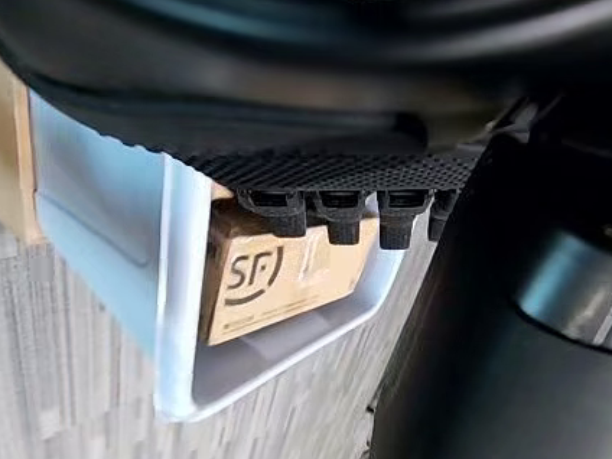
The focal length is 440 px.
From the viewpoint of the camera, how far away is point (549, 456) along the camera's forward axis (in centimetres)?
5.4

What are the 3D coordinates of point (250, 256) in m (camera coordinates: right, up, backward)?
(-0.053, -0.028, -0.451)

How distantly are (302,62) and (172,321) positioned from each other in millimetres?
351

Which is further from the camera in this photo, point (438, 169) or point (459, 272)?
point (438, 169)

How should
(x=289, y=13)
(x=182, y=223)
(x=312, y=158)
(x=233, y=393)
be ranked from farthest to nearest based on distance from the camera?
(x=233, y=393) → (x=182, y=223) → (x=312, y=158) → (x=289, y=13)

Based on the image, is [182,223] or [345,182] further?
[182,223]

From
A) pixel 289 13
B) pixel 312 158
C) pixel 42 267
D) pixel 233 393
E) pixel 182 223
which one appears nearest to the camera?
pixel 289 13

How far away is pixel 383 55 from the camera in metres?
0.05

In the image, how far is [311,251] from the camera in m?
0.51

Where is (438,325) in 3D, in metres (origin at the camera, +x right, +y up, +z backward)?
(0.019, -0.014, -0.060)

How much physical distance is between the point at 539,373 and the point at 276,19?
0.05 meters

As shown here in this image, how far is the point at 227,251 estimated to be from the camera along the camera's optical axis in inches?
17.05

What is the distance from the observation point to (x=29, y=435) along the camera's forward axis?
87.1cm

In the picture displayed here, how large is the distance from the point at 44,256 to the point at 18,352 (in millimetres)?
179

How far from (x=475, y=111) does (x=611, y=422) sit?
45mm

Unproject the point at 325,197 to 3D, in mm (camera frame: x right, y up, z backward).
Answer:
(6, 9, -127)

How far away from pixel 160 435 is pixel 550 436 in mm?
1280

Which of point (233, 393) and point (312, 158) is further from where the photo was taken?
point (233, 393)

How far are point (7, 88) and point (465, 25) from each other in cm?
58.9

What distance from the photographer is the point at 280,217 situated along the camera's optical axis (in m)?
0.14

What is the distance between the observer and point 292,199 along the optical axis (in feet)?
0.42

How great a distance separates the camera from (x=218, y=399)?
453 mm

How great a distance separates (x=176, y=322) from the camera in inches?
14.65
